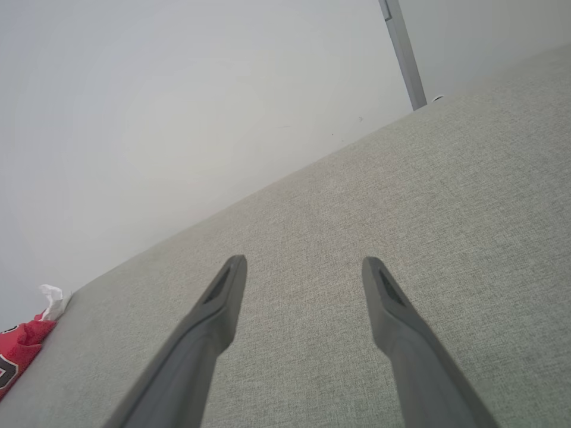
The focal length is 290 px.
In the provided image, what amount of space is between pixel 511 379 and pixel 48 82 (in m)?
0.812

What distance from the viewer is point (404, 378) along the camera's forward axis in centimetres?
6.8

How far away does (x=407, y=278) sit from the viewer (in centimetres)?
20.0

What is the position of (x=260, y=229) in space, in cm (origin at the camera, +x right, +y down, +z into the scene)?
(-2.9, 1.9, 34.9)

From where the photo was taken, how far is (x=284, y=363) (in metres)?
0.205

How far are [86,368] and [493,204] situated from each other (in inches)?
17.56

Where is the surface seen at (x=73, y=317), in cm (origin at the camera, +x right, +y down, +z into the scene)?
(-35.3, 17.3, 49.2)

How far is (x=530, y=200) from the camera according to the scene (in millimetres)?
193

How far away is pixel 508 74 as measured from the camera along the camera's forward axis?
0.350 metres

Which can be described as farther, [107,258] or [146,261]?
[107,258]

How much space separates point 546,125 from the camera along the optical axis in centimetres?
23.8

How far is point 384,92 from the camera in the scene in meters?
0.580

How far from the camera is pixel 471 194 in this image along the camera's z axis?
22.4 centimetres

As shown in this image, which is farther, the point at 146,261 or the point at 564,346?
the point at 146,261

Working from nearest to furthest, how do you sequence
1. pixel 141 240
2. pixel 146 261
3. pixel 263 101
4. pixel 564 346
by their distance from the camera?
pixel 564 346
pixel 146 261
pixel 263 101
pixel 141 240

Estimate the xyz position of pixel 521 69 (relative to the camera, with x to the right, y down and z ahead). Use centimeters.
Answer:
(29.7, -18.3, 34.3)

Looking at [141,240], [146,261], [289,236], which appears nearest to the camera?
[289,236]

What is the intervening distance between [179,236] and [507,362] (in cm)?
46.6

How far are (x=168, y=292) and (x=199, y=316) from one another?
0.312m

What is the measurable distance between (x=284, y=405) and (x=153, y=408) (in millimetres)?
155

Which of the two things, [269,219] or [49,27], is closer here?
[269,219]

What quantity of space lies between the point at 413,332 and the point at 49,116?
0.796 meters

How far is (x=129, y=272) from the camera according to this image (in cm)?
49.8
